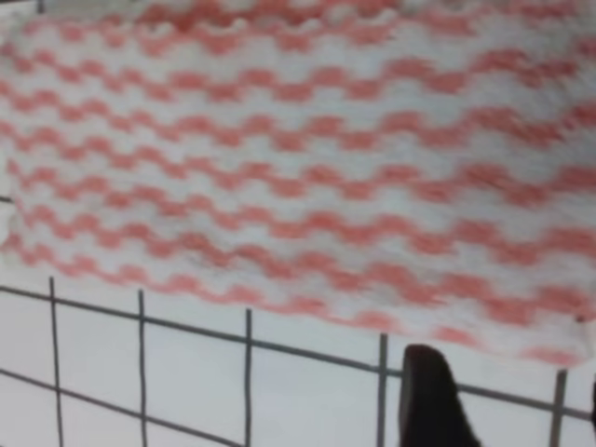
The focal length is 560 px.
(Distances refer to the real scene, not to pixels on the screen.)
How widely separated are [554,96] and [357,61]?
0.160 feet

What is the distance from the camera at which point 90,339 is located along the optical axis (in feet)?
0.774

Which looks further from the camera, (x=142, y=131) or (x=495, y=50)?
(x=142, y=131)

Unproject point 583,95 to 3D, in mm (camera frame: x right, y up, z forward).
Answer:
(67, 33, 129)

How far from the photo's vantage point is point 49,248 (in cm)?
22.6

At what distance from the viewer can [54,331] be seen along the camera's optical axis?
247 mm

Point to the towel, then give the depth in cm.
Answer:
(298, 178), 16.5 cm

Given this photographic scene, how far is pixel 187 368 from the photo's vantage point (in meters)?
0.213

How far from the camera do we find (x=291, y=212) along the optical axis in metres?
0.168

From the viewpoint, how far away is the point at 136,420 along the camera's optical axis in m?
0.229

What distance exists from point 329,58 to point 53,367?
0.602 feet

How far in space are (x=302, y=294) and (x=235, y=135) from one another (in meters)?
0.053

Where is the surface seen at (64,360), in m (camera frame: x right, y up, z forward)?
(-0.096, -0.052, 0.246)

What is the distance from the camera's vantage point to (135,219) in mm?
204

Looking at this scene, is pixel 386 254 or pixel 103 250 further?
pixel 103 250

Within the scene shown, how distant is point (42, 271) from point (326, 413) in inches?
5.14

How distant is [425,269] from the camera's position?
0.151 meters

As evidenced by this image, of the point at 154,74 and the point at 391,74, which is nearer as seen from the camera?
the point at 391,74
